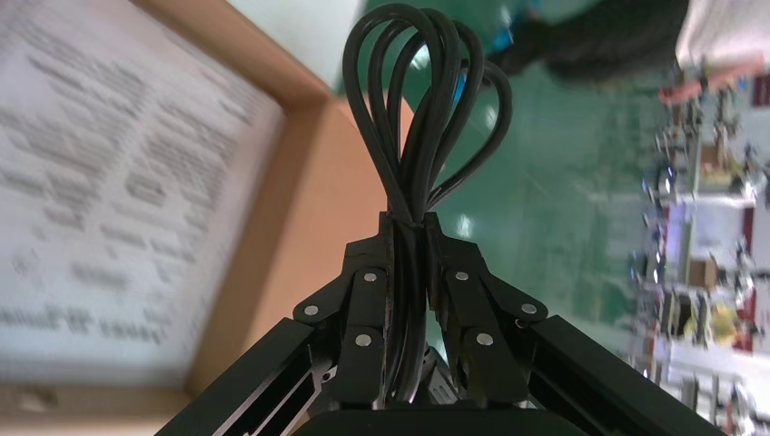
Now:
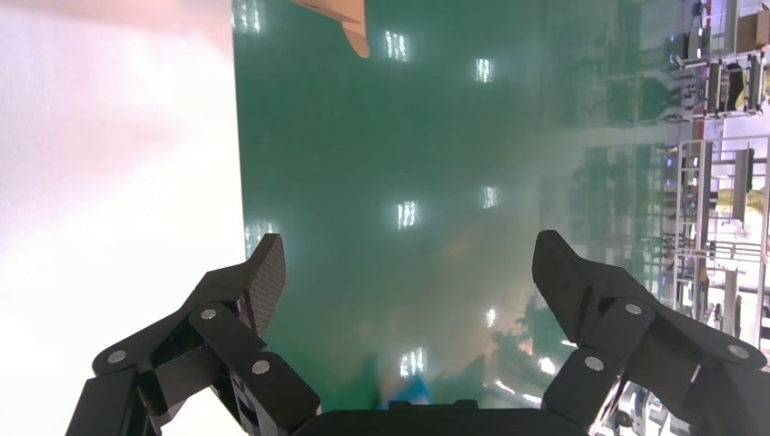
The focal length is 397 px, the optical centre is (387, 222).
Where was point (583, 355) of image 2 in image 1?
on the gripper
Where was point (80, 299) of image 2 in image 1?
out of view
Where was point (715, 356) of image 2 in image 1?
on the gripper
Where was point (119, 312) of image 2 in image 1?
out of view
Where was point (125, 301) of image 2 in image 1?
out of view
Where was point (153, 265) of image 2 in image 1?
out of view
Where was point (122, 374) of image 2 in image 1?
on the gripper
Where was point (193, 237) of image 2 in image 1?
out of view
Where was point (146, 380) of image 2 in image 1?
on the gripper
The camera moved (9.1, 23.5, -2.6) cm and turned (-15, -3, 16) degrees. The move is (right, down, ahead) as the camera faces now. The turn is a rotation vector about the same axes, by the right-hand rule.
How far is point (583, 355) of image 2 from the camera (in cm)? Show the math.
Match in image 1: it moves with the camera, so can't triangulate
Estimated depth: about 8.3 cm
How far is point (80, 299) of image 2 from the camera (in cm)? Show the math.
Match in image 1: out of view, so can't triangulate
Estimated depth: about 28.6 cm
